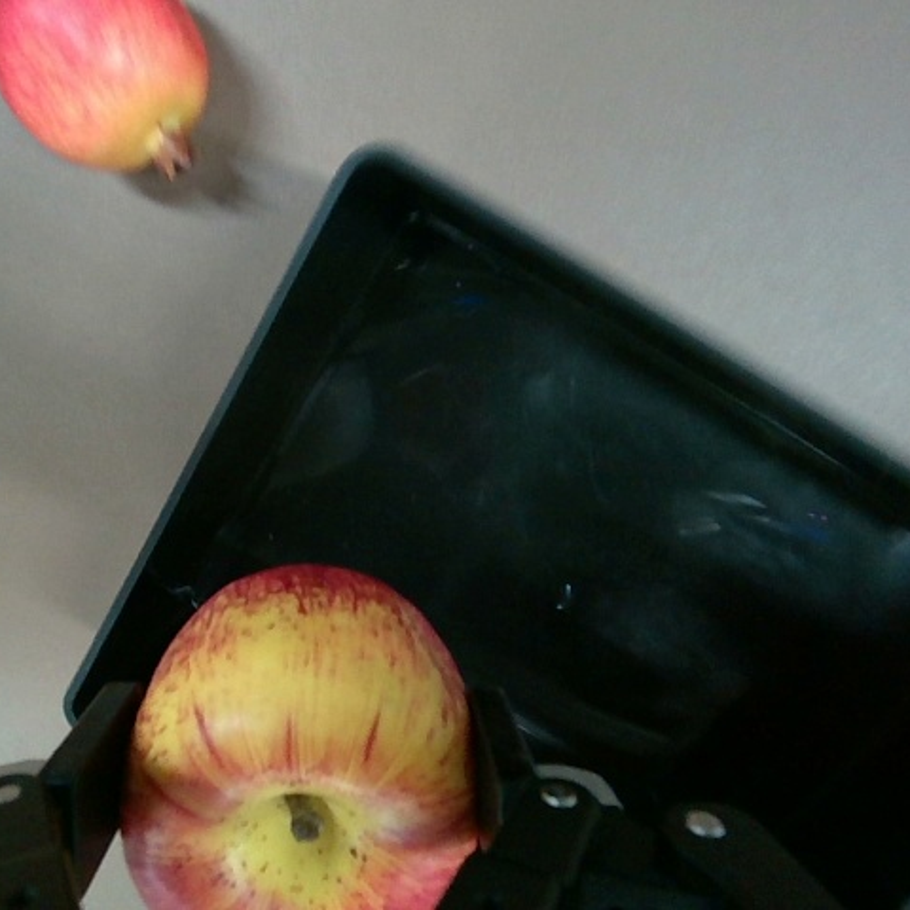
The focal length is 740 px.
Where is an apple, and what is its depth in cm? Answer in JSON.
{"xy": [298, 742], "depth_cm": 12.3}
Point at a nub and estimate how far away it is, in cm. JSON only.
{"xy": [173, 150], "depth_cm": 27.7}
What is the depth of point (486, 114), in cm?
30.0
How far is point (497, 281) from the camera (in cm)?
31.5
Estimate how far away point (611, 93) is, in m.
0.292
